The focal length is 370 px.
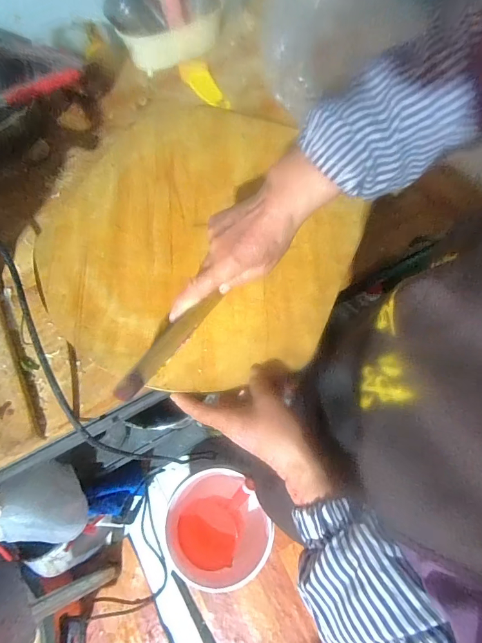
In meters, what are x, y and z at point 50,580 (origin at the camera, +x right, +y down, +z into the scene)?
(-0.388, 0.527, 0.752)

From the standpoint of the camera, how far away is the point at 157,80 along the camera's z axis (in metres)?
0.554

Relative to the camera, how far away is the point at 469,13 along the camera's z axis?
51.8 centimetres

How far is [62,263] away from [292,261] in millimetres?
272

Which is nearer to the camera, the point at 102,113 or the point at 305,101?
the point at 305,101

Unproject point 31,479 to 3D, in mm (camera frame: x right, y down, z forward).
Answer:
(-286, 216, 506)

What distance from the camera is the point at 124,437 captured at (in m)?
0.638

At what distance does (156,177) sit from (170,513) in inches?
27.75

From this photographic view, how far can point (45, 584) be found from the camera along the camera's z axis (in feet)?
2.421

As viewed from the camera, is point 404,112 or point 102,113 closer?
point 404,112

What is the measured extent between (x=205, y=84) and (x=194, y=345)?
411mm

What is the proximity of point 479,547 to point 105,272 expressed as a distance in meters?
0.409

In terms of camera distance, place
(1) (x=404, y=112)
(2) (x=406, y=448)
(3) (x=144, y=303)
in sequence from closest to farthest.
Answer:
(2) (x=406, y=448) → (1) (x=404, y=112) → (3) (x=144, y=303)

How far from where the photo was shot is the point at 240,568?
816 mm

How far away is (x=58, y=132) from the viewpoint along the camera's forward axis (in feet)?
1.745

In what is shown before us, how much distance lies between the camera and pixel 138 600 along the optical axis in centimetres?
89.4

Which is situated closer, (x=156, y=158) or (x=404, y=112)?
(x=404, y=112)

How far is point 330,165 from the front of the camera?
0.976ft

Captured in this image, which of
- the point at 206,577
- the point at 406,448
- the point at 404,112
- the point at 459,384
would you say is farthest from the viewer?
the point at 206,577

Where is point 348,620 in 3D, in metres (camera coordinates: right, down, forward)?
(0.072, 0.201, 0.248)

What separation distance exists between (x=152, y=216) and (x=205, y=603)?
0.916 meters

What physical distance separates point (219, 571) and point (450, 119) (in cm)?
88.9

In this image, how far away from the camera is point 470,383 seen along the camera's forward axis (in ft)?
0.591
